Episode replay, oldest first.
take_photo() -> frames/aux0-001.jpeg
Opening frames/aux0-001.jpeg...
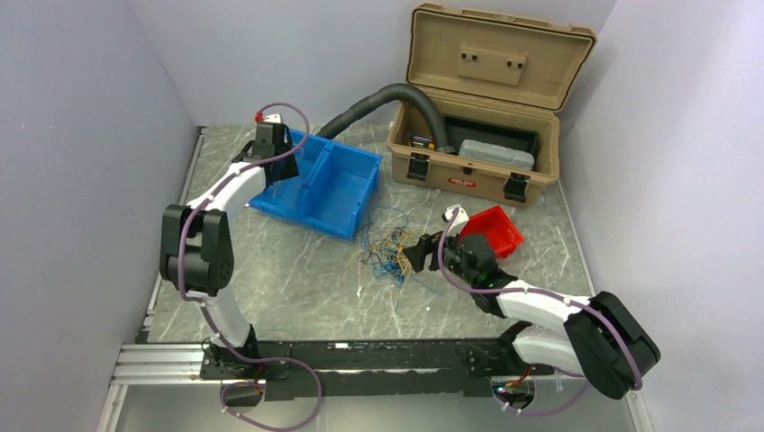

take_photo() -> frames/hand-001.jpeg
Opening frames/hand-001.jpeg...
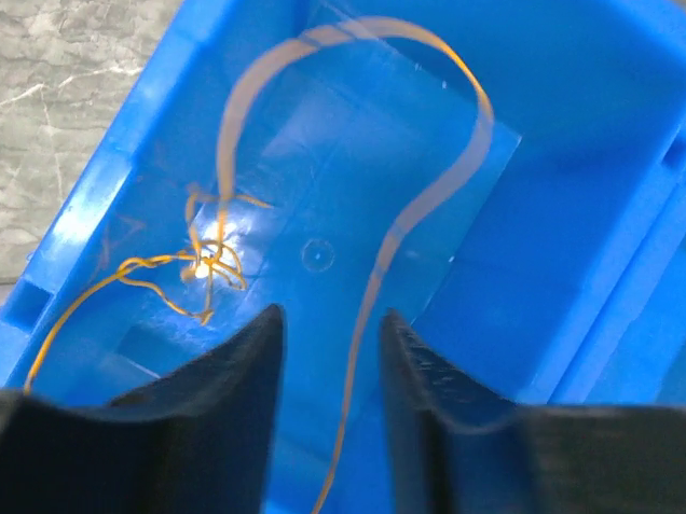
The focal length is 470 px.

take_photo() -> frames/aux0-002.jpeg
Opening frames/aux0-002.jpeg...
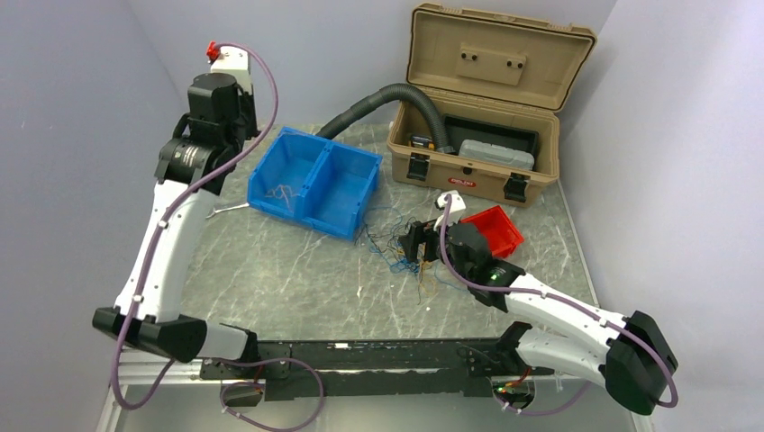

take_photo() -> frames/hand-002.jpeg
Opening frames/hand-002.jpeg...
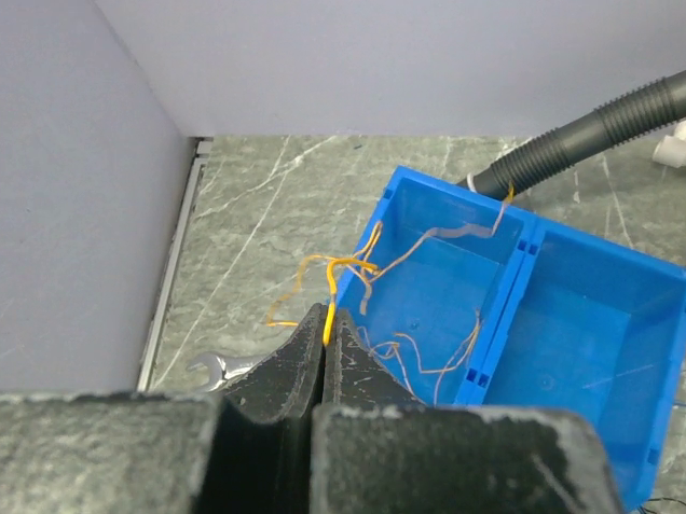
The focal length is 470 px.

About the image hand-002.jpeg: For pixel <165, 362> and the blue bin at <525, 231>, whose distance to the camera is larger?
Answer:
pixel <165, 362>
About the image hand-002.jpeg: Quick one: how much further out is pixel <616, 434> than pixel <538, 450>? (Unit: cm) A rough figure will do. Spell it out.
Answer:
forty centimetres
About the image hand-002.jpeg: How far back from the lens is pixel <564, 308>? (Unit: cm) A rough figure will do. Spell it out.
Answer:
fifty-two centimetres
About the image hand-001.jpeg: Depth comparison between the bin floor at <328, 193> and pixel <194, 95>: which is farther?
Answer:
the bin floor at <328, 193>
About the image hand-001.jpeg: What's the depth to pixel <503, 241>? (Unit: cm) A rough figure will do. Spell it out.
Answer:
twenty-one centimetres
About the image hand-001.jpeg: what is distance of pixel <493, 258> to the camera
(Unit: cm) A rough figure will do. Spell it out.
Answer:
twenty-one centimetres
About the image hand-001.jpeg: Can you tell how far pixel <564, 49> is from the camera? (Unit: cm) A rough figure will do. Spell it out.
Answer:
seventeen centimetres
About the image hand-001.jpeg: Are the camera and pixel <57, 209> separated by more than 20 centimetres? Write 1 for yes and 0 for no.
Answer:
1
